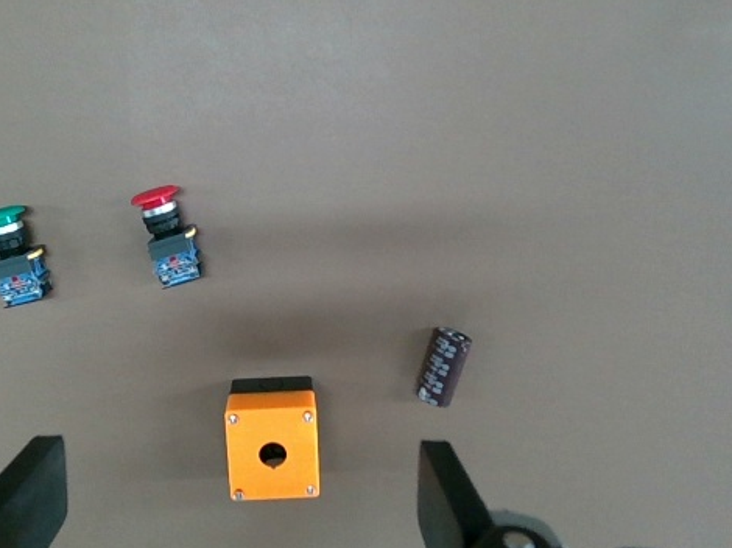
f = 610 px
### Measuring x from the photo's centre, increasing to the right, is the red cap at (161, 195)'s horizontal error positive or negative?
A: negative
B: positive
A

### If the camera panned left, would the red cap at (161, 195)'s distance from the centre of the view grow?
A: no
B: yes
A

